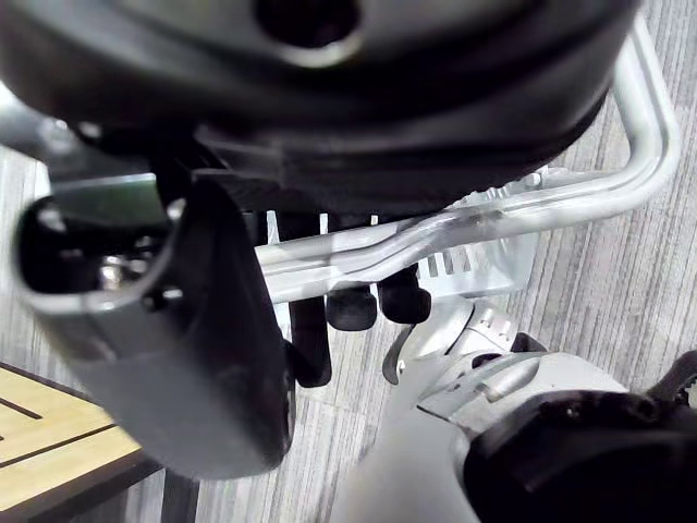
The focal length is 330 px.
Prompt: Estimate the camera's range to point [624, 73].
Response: 10.1 centimeters.

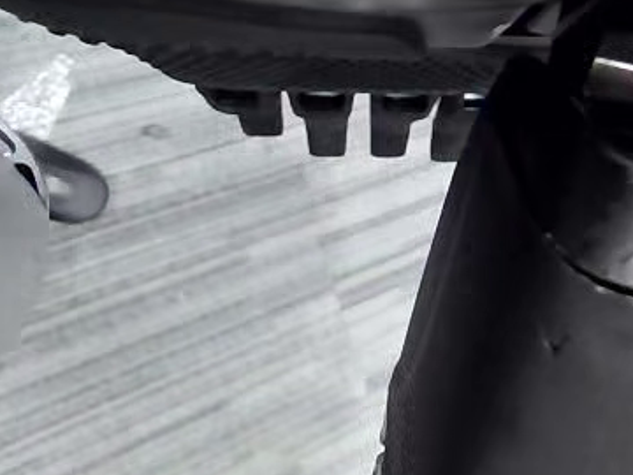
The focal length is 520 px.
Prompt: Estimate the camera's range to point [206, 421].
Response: 64.8 centimeters.

